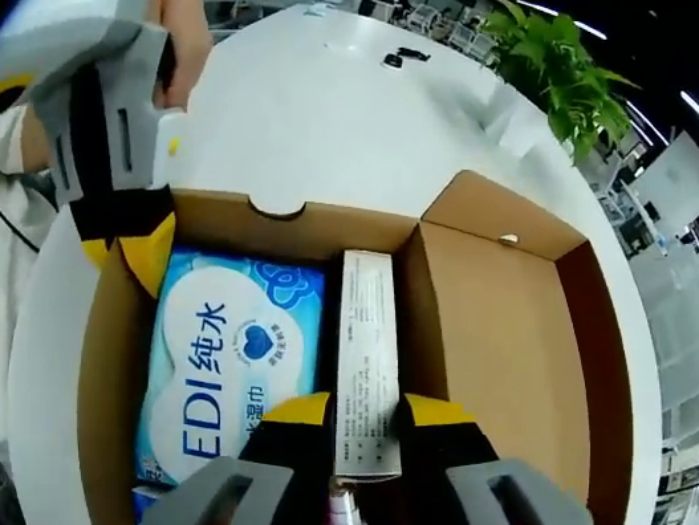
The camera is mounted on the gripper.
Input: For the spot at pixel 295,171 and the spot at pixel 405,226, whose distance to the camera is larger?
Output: The spot at pixel 295,171.
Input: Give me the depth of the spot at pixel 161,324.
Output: 0.115m.
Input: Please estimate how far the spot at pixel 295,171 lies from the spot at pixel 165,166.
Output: 0.190m.
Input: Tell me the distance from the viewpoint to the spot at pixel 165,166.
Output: 0.091m.
